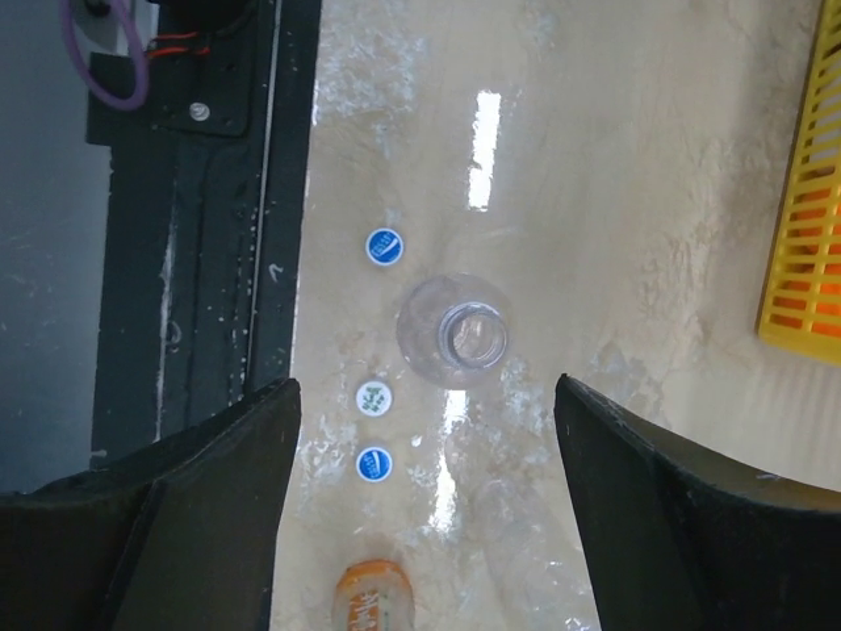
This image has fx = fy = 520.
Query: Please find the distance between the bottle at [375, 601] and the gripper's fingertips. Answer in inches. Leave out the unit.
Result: 11.3
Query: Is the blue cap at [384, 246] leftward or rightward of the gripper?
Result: left
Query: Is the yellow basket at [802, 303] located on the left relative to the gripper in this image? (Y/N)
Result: N
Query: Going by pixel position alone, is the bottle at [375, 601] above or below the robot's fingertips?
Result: below
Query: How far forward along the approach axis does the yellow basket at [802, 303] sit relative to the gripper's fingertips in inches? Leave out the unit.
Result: 7.2
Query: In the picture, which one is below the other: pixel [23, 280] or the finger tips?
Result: the finger tips
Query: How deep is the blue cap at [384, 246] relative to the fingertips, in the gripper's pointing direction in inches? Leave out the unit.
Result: 8.7
